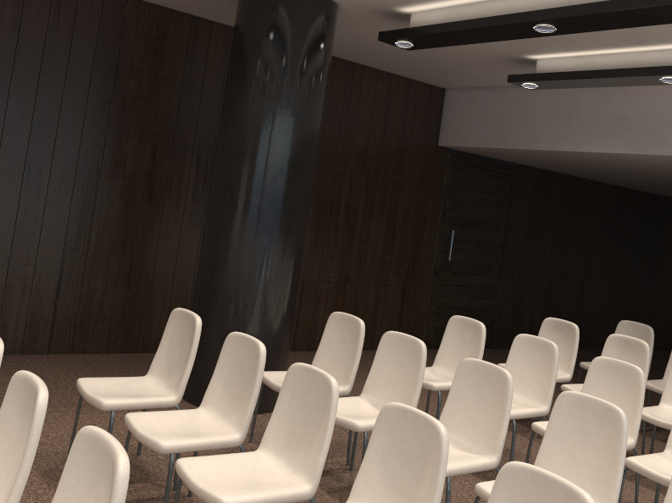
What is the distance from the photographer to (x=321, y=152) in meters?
7.83

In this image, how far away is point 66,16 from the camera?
5961 mm

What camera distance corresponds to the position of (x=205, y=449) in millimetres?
3493

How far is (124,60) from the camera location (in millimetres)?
6331

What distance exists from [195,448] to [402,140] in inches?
224

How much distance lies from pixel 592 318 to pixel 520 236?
87.6 inches

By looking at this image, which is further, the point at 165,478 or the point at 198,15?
the point at 198,15

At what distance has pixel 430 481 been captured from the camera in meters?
2.78

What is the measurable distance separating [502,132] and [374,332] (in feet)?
8.78

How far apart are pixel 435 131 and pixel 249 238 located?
408 centimetres

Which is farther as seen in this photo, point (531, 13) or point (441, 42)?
point (441, 42)

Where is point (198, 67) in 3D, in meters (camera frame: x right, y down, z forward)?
(-1.29, -1.72, 6.78)

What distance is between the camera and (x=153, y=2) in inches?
250

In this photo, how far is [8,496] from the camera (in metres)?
2.44

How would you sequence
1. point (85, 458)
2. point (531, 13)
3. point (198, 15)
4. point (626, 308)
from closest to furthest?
1. point (85, 458)
2. point (531, 13)
3. point (198, 15)
4. point (626, 308)

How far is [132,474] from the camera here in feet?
13.7

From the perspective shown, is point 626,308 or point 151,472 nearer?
point 151,472

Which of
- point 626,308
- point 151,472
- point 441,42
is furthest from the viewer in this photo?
point 626,308

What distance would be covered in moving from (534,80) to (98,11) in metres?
3.84

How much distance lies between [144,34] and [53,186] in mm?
1564

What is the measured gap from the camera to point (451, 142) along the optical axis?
344 inches

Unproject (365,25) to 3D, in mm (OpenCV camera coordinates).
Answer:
(257, -1930, 6197)

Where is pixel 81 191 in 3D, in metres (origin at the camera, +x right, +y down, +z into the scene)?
(-2.18, -0.51, 6.29)
